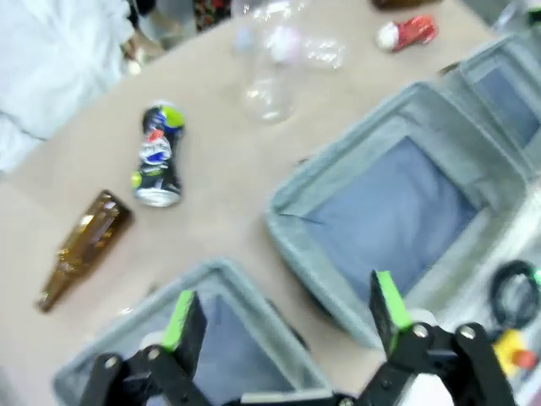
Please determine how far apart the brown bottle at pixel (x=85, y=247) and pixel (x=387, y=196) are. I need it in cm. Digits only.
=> 40.0
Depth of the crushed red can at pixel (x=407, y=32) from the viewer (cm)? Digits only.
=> 44.1
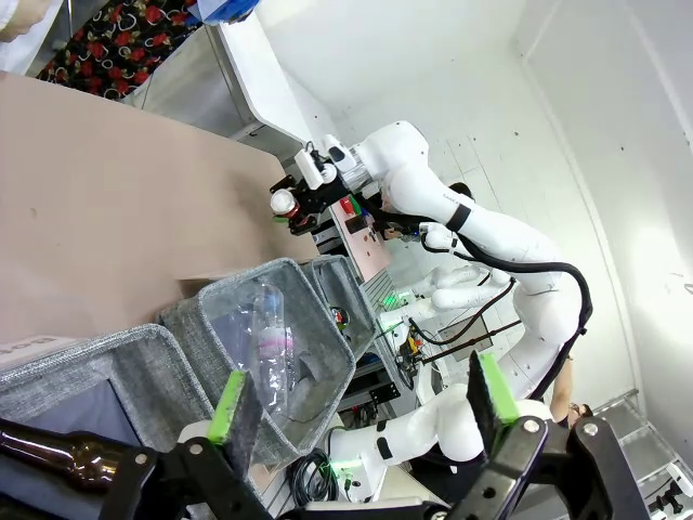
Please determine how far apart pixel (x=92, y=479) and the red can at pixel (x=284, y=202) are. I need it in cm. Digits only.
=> 61.4
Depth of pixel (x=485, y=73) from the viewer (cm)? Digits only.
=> 324.3
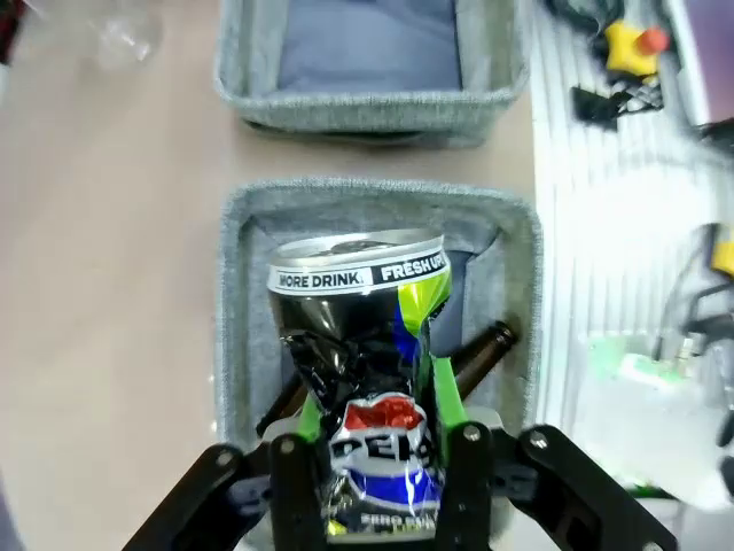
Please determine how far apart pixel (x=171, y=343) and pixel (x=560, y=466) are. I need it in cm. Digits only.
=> 33.1
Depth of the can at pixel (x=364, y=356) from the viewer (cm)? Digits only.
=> 11.4
